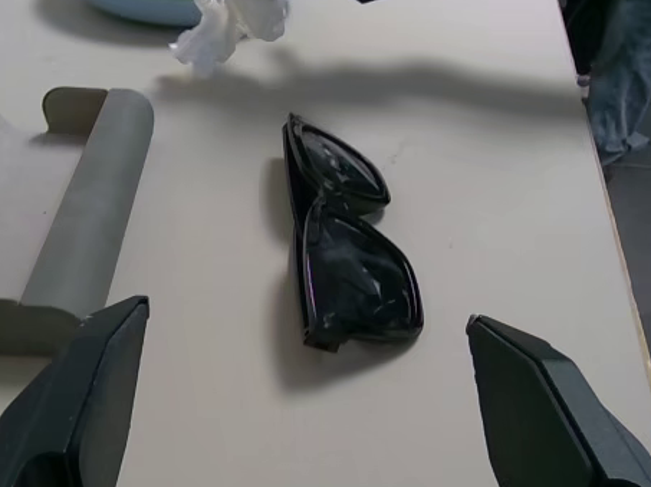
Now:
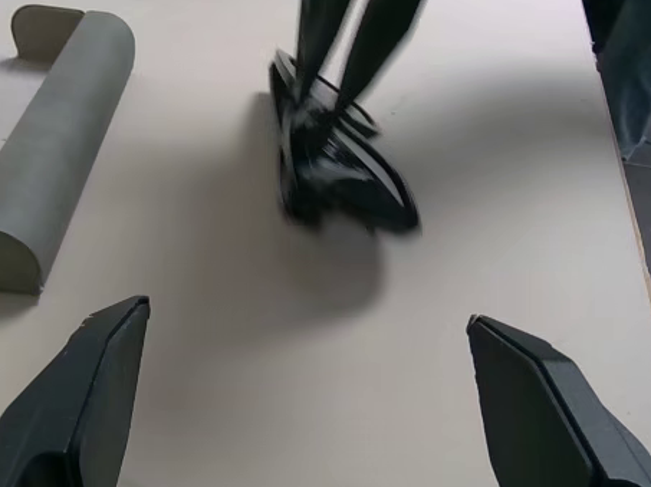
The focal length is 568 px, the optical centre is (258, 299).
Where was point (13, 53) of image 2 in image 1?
[45, 129]
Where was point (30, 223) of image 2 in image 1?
[81, 298]
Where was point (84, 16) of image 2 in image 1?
[107, 94]
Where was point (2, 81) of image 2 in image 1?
[37, 155]
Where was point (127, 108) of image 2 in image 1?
[150, 174]
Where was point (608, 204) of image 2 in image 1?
[595, 237]
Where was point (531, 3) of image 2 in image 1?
[516, 40]
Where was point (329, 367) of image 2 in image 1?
[348, 408]
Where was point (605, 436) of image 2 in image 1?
on the gripper
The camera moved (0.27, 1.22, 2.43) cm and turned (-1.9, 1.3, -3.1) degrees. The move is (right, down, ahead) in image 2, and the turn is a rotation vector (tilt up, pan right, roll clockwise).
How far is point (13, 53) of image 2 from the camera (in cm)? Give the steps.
Match in image 1: (45, 129)
Lens distortion: small
Without the rotation = (45, 129) rotated by (1.9, -1.3, 3.1) degrees = (38, 95)
Disparity in y = 95 − 53 = 42 px
Pixels from centre = 95 − 299 = -204 px
Depth = (focal length × move down − pixels from centre × move ahead) ÷ disparity = (568 × 1.22 − (-204) × 2.43) ÷ 42 = (692.96 − (-495.72)) ÷ 42 = 1188.68 ÷ 42 = 28.3 cm
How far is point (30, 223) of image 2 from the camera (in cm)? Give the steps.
Match in image 1: (81, 298)
Lens distortion: small
Without the rotation = (81, 298) rotated by (1.9, -1.3, 3.1) degrees = (67, 269)
Disparity in y = 269 − 223 = 46 px
Pixels from centre = 269 − 299 = -30 px
Depth = (focal length × move down − pixels from centre × move ahead) ÷ disparity = (568 × 1.22 − (-30) × 2.43) ÷ 46 = (692.96 − (-72.9)) ÷ 46 = 765.86 ÷ 46 = 16.6 cm
